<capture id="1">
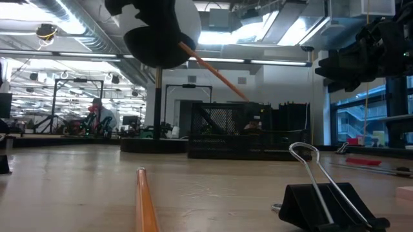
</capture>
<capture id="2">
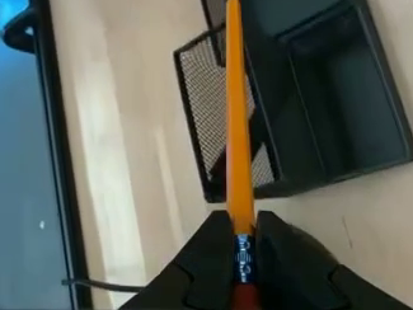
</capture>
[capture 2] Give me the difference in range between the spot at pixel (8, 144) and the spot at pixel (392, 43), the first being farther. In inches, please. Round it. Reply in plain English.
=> The spot at pixel (8, 144) is 79 inches farther back.
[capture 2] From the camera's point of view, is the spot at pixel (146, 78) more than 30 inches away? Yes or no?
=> No.
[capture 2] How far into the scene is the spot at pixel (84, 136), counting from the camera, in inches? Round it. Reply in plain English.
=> It's about 19 inches away.
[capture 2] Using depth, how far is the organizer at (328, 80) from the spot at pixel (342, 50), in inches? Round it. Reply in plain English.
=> The distance is about 1 inch.
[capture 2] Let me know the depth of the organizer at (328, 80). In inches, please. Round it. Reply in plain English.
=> The organizer at (328, 80) sits about 12 inches away.
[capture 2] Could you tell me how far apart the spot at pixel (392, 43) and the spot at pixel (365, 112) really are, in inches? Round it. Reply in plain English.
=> About 2 inches.
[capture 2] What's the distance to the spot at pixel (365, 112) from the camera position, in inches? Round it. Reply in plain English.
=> The depth is 11 inches.
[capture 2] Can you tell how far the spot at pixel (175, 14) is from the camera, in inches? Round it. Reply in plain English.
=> About 16 inches from the camera.
